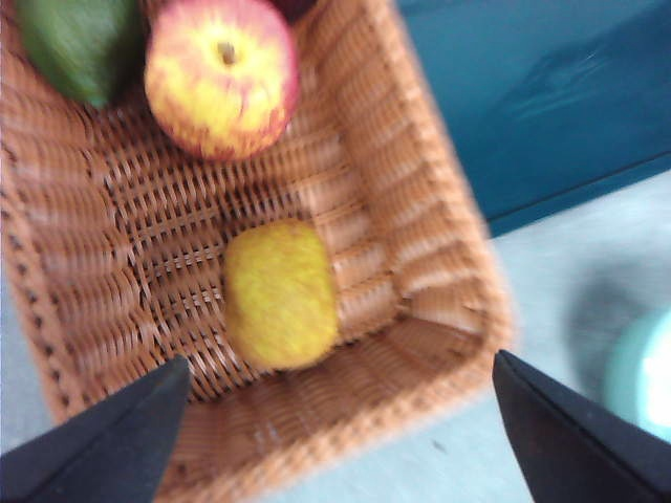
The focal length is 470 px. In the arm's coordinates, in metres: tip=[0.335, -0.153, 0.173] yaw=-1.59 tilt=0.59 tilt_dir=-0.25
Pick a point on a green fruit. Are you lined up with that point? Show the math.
Green fruit: at (73, 43)
Going straight down, the gripper lands at: (314, 362)
Error right in the picture ≈ -0.110 m
Error up in the picture ≈ 0.140 m
Picture right, in the arm's axes = (cos(yaw), sin(yaw)) = (cos(-1.59), sin(-1.59)) = (-0.019, -1.000)
Picture up, in the arm's axes = (-sin(yaw), cos(yaw)) = (1.000, -0.019)
Move = error right · picture right + error up · picture up = -0.110 · (-0.019, -1.000) + 0.140 · (1.000, -0.019) = (0.142, 0.107) m
Goal = tip + move = (0.335, -0.153) + (0.142, 0.107) = (0.477, -0.046) m
Distance to move = √(0.142² + 0.107²) = 0.178 m
Lined up (within 0.02 m)? 0.178 ≥ 0.02, so no
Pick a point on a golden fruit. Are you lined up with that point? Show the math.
Golden fruit: at (280, 297)
Going straight down, the gripper lands at: (314, 362)
Error right in the picture ≈ -0.017 m
Error up in the picture ≈ 0.029 m
Picture right, in the arm's axes = (cos(yaw), sin(yaw)) = (cos(-1.59), sin(-1.59)) = (-0.019, -1.000)
Picture up, in the arm's axes = (-sin(yaw), cos(yaw)) = (1.000, -0.019)
Move = error right · picture right + error up · picture up = -0.017 · (-0.019, -1.000) + 0.029 · (1.000, -0.019) = (0.029, 0.016) m
Goal = tip + move = (0.335, -0.153) + (0.029, 0.016) = (0.364, -0.137) m
Distance to move = √(0.029² + 0.016²) = 0.033 m
Lined up (within 0.02 m)? 0.033 ≥ 0.02, so no
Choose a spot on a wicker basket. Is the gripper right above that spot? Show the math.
Wicker basket: at (419, 263)
Going straight down, the gripper lands at: (314, 362)
Error right in the picture ≈ 0.057 m
Error up in the picture ≈ 0.051 m
Picture right, in the arm's axes = (cos(yaw), sin(yaw)) = (cos(-1.59), sin(-1.59)) = (-0.019, -1.000)
Picture up, in the arm's axes = (-sin(yaw), cos(yaw)) = (1.000, -0.019)
Move = error right · picture right + error up · picture up = 0.057 · (-0.019, -1.000) + 0.051 · (1.000, -0.019) = (0.050, -0.058) m
Goal = tip + move = (0.335, -0.153) + (0.050, -0.058) = (0.385, -0.211) m
Distance to move = √(0.050² + (-0.058)²) = 0.077 m
Lined up (within 0.02 m)? 0.077 ≥ 0.02, so no
